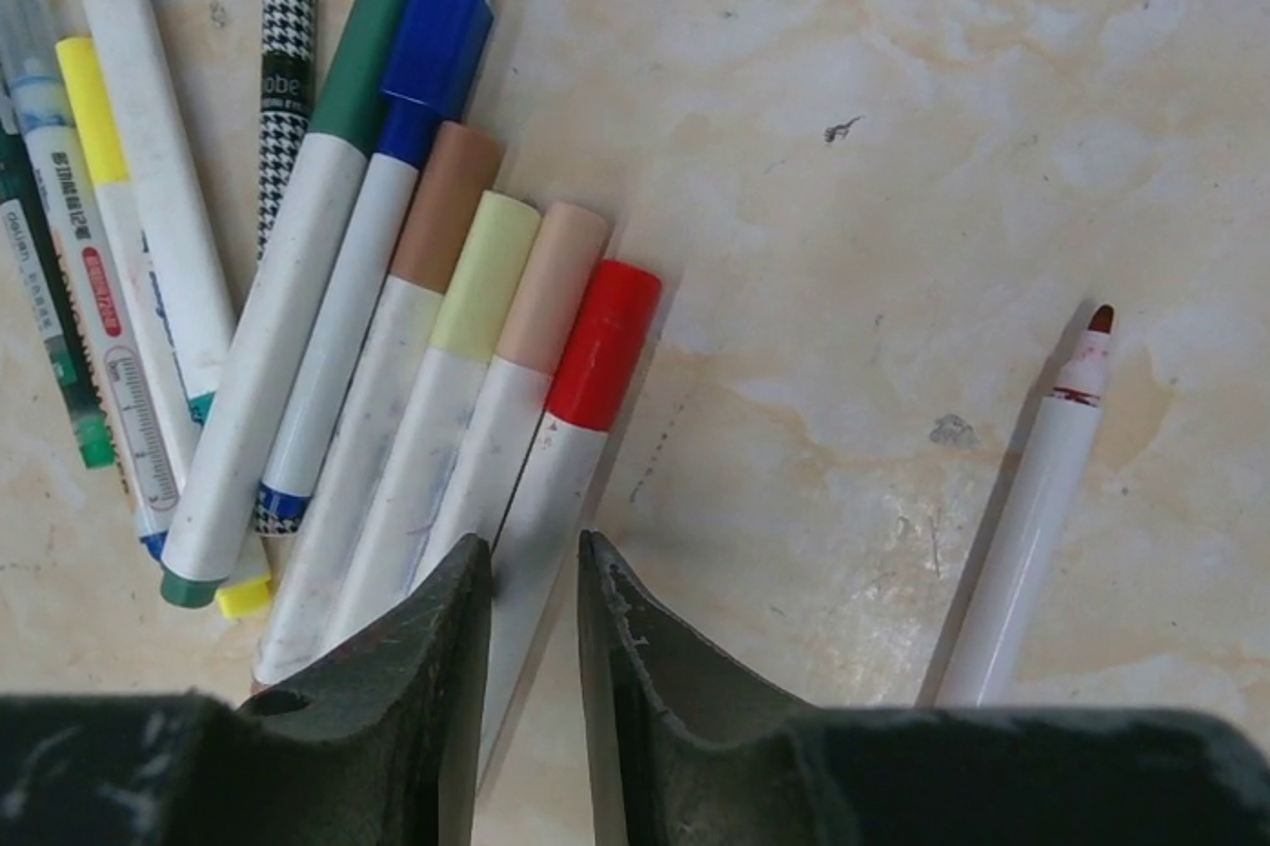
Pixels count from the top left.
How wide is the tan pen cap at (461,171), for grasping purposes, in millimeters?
11 mm
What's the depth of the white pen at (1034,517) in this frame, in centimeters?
13.5 cm
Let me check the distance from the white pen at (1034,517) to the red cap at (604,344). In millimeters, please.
80 mm
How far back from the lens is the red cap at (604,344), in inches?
5.6 in
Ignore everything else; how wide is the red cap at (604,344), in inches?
0.5 in
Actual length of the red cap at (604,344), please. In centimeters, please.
3.0 cm
